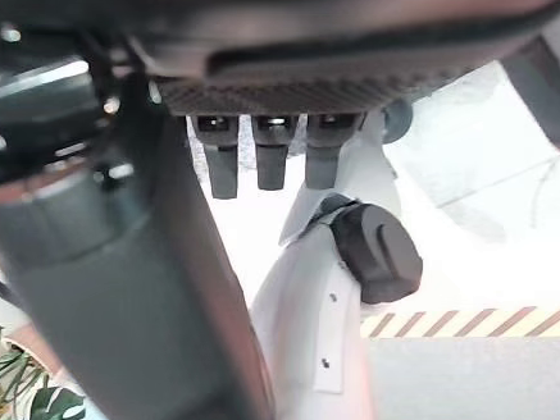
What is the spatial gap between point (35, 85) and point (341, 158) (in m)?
0.39

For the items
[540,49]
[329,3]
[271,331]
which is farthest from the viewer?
[271,331]

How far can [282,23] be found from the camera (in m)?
0.06

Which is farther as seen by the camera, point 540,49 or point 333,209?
point 333,209

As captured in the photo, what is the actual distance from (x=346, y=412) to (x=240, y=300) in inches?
6.26

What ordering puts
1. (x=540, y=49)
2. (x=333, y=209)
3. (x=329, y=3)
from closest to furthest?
1. (x=329, y=3)
2. (x=540, y=49)
3. (x=333, y=209)

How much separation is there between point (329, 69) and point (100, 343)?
0.06 metres

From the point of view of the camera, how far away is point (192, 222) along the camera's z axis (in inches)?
2.70

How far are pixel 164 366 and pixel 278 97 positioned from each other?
0.181 feet

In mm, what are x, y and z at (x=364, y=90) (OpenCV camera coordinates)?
(15, -22, 74)

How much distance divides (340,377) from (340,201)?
0.17 meters

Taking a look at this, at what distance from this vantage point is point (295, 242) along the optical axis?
0.31 m

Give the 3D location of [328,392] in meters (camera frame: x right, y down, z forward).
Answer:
(0.025, 0.099, 0.212)

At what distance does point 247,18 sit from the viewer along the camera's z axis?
2.10 inches

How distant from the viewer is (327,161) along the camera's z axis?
14.6cm

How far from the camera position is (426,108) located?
66.9 centimetres

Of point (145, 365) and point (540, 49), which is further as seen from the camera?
point (540, 49)

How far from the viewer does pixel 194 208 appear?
7.0cm

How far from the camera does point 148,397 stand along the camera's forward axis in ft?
0.23

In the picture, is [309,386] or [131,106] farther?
[309,386]

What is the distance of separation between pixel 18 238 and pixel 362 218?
0.28 m

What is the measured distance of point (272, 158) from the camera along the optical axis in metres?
0.15

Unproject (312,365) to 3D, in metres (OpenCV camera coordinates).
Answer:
(0.017, 0.089, 0.221)
